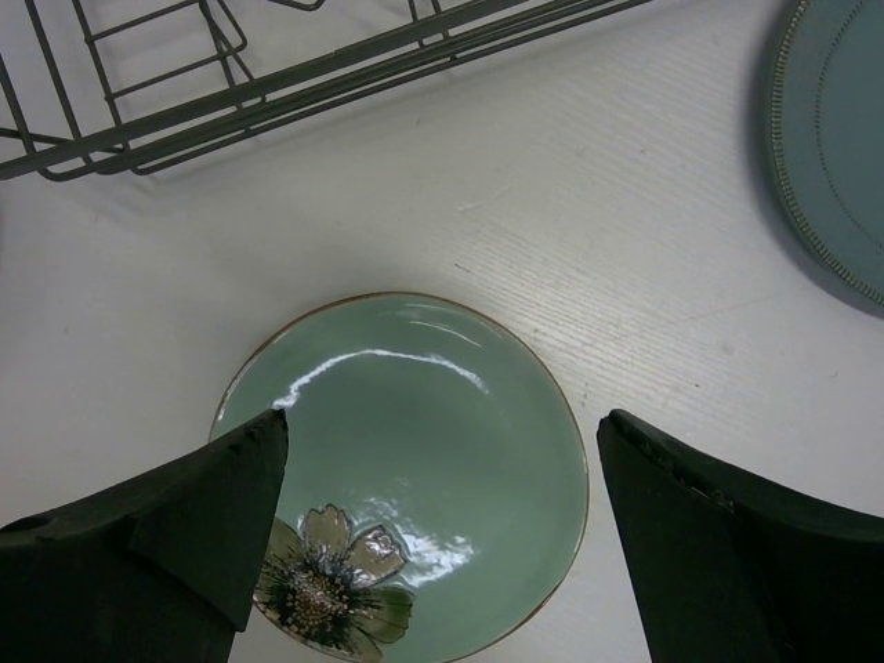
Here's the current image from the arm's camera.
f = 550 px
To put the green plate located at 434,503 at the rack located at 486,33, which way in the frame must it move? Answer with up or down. up
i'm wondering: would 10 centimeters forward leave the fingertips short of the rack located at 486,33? yes
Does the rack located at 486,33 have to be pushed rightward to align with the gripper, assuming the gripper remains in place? no
